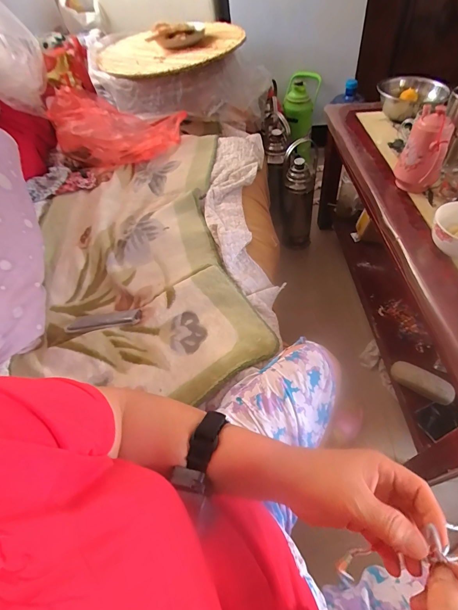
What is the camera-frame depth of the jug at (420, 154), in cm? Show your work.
Edges: (444, 107), (407, 192)
True size across the line of sight ~ 21.8 cm
Size in the image = sqrt((444 - 407)**2 + (192 - 107)**2) = 93 px
Focal length ~ 310 px
Depth = focal length * true size / size in the image = 310 * 21.8 / 93 = 72.7 cm
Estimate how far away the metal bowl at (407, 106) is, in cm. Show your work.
Edges: (382, 110), (448, 86)
True size across the line of sight ~ 22.9 cm
Size in the image = sqrt((448 - 382)**2 + (110 - 86)**2) = 70 px
Depth = focal length * true size / size in the image = 310 * 22.9 / 70 = 101.4 cm
